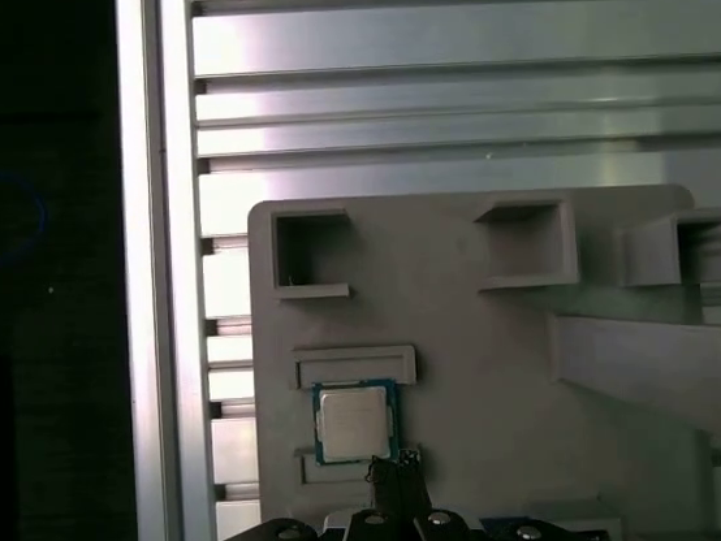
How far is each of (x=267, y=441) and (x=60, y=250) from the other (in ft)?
3.46

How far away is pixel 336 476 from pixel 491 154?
0.17 m

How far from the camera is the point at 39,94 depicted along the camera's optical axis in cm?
110.9

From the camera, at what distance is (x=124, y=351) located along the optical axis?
1.08 meters

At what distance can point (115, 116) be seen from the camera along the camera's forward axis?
111.1 centimetres

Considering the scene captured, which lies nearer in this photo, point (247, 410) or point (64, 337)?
point (247, 410)

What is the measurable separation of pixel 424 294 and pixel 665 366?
11.2 cm

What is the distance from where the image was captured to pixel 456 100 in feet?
0.85

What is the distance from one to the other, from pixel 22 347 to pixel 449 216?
1153mm

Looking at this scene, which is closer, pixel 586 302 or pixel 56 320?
pixel 586 302

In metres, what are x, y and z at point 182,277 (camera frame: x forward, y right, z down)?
(0.253, -0.087, 0.004)

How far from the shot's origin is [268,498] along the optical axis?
9.44 inches

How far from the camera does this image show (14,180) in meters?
1.11

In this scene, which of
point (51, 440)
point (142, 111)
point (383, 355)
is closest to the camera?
point (383, 355)

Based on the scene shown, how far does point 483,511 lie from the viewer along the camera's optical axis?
0.789 feet

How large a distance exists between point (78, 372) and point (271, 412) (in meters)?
1.02

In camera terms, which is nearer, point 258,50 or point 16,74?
point 258,50

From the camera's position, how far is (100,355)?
3.567ft

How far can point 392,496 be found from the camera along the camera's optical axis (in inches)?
5.14

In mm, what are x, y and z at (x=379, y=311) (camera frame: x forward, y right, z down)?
(245, 9, 20)

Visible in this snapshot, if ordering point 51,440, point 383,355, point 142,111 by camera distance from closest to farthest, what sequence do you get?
point 383,355, point 142,111, point 51,440

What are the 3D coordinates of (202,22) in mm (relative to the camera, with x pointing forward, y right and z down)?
(260, -79, -124)

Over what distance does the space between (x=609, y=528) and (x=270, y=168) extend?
22.7 centimetres
